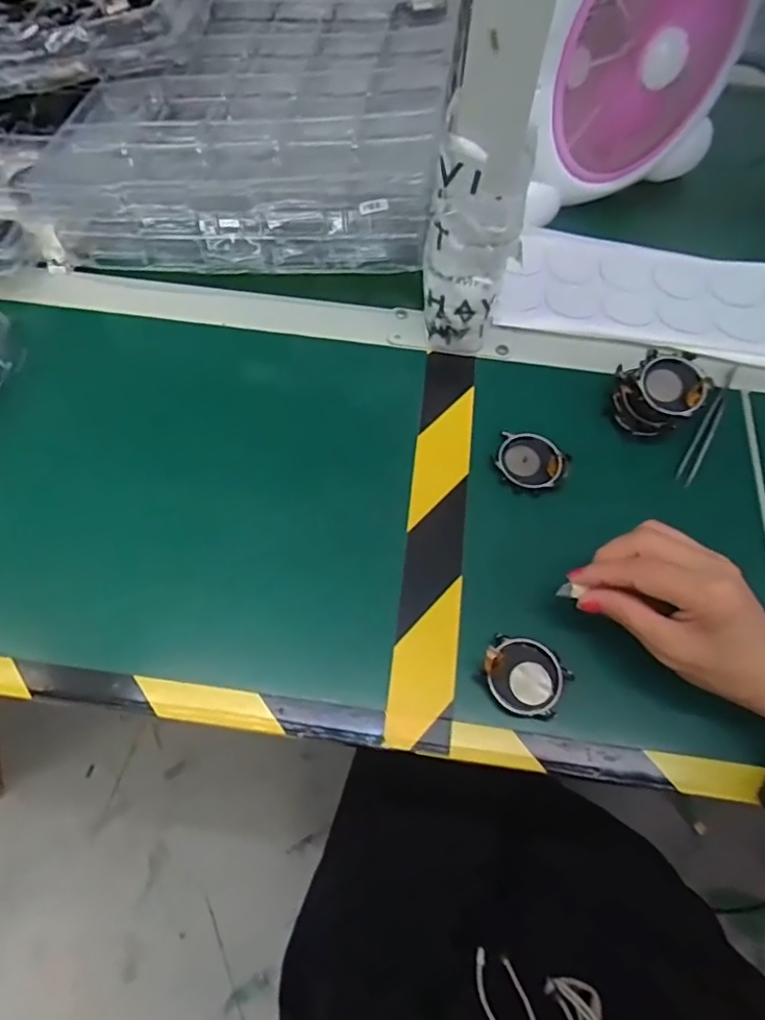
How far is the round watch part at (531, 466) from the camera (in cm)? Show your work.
Edges: (493, 462), (569, 462)
Real span across the line of sight ≈ 5.5 cm
Span in pixels = 569 − 493 = 76 px
Focal length ≈ 600 px
Distance from the camera = focal length × real span / span in pixels = 600 × 5.5 / 76 = 43.4 cm
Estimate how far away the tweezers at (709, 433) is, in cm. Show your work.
Edges: (737, 368), (680, 481)
Real span across the line of sight ≈ 9.5 cm
Span in pixels = √((737 − 680)² + (481 − 368)²) = 127 px
Distance from the camera = focal length × real span / span in pixels = 600 × 9.5 / 127 = 44.9 cm
